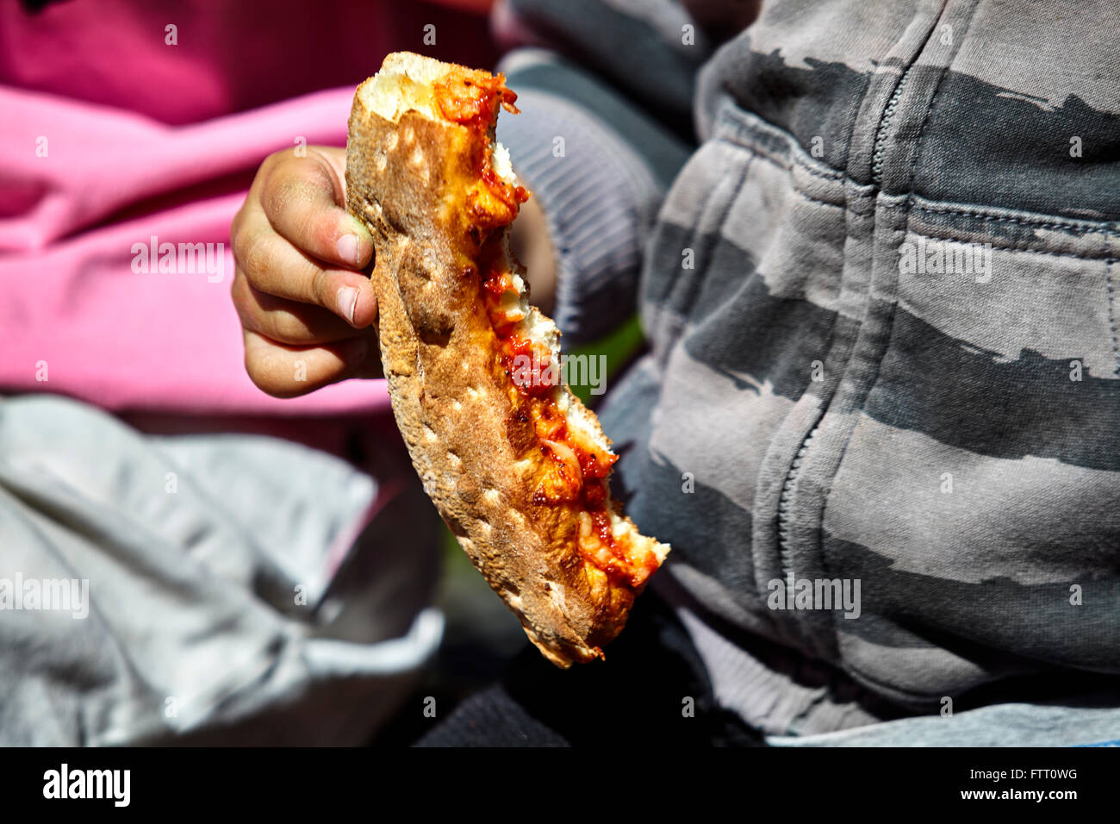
width of the partially eaten pizza slice? [m] Return JSON. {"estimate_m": 0.043}
What is the longest dimension of the partially eaten pizza slice? [m] Return JSON. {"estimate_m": 0.155}
What's the camera depth reading for the partially eaten pizza slice? [m] Return JSON. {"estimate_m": 0.258}
